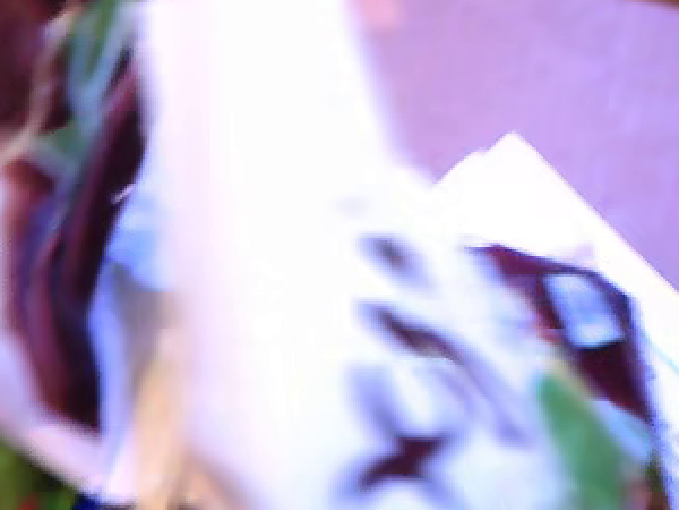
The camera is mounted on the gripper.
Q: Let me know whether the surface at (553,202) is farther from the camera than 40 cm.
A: No
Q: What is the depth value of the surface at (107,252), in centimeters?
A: 15.5
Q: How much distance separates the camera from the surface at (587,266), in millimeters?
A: 173
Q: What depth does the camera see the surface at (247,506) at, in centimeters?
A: 9.0
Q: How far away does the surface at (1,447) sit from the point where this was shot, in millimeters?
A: 142
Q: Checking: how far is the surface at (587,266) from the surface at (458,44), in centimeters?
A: 4.6
